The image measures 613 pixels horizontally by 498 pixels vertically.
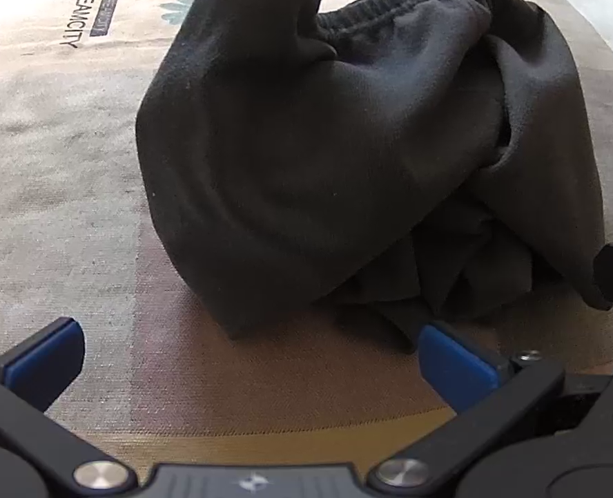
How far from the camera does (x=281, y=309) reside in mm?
202

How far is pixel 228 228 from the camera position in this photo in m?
0.178

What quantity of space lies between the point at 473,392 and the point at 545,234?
115 mm

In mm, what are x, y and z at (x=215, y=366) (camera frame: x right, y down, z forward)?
(-38, 51, 216)

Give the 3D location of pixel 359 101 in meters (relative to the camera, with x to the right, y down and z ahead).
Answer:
(0.020, -0.054, 0.184)

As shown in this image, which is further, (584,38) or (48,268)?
(584,38)

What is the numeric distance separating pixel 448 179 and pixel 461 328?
0.086m

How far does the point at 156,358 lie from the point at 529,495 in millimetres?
186

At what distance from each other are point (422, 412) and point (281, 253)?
0.322 ft

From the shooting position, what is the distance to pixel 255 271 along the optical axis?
0.611 ft

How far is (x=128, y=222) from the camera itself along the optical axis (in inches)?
9.88

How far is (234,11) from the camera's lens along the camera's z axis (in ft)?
0.526

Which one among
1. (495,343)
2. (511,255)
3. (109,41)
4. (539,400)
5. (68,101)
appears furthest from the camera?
(109,41)

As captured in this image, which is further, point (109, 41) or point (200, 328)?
point (109, 41)

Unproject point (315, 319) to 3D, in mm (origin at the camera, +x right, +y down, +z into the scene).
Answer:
(4, 32, 233)

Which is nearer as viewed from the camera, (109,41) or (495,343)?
(495,343)

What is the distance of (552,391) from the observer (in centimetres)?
8.6

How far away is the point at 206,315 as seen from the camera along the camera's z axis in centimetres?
22.9

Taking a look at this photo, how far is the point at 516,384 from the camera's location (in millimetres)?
89

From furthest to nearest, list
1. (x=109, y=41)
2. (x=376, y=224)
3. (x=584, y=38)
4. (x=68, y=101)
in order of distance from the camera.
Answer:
(x=584, y=38), (x=109, y=41), (x=68, y=101), (x=376, y=224)

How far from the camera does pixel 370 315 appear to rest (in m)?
0.238

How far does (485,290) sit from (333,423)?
8.5 centimetres

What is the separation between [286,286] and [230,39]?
3.57 inches
